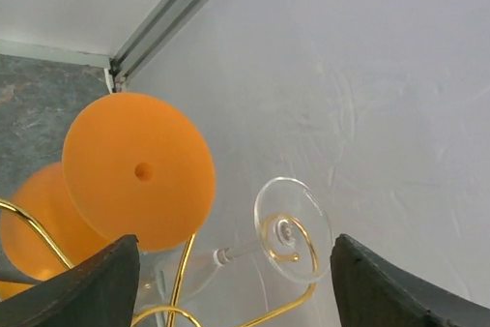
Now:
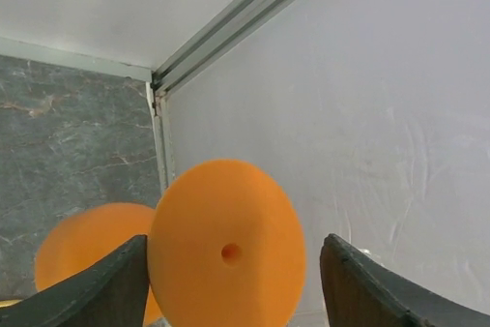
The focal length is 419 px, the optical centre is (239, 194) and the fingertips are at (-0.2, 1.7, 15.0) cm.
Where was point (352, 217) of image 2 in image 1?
[296, 168]
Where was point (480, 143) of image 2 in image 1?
[394, 85]
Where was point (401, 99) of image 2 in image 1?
[328, 55]
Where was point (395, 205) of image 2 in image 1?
[331, 151]
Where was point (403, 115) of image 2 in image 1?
[330, 69]
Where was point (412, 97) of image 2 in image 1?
[336, 52]
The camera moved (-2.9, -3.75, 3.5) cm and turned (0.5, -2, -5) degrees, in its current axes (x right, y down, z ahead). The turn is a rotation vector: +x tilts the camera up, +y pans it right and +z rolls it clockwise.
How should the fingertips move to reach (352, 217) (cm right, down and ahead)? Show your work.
Same point in image 1: (296, 168)
Lens distortion: small
Corrected for the turn = (296, 168) rotated by (-0.5, 2, 5) degrees = (313, 177)
Parallax in y = 177 - 217 = -40 px
Pixels from centre = 177 - 194 = -17 px
Depth = (focal length × move down - pixels from centre × move ahead) / parallax = (419 × (-3.75) - (-17) × 3.5) / (-40) = (-1571.25 - (-59.5)) / (-40) = -1511.75 / (-40) = 37.8 cm
Right of the camera = (x - centre x) × depth / focal length = (352 - 239) × 37.8 / 419 = 10.2 cm
Down from the camera = (y - centre y) × depth / focal length = (217 - 194) × 37.8 / 419 = 2.1 cm
From the fingertips = (right, down, depth) - fingertips = (10.2, 2.1, 37.8) - (-0.2, 1.7, 15.0) = (10.4, 0.4, 22.8) cm
Would the fingertips close on that exact spot? no
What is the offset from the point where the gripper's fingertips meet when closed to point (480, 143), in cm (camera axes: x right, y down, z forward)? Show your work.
Same point in image 1: (394, 85)
Lens distortion: small
Corrected for the turn = (394, 85) rotated by (-0.5, 2, 5) degrees = (419, 102)
Parallax in x = 419 - 480 = -61 px
Pixels from centre = 419 - 239 = 180 px
Depth = (focal length × move right - pixels from centre × move ahead) / parallax = (419 × (-2.9) - 180 × 3.5) / (-61) = (-1215.1 - 630) / (-61) = -1845.1 / (-61) = 30.2 cm
Right of the camera ≈ 17.5 cm
Down from the camera ≈ -3.7 cm
From the fingertips = (right, down, depth) - fingertips = (17.5, -3.7, 30.2) - (-0.2, 1.7, 15.0) = (17.7, -5.4, 15.2) cm
Would the fingertips close on that exact spot? no
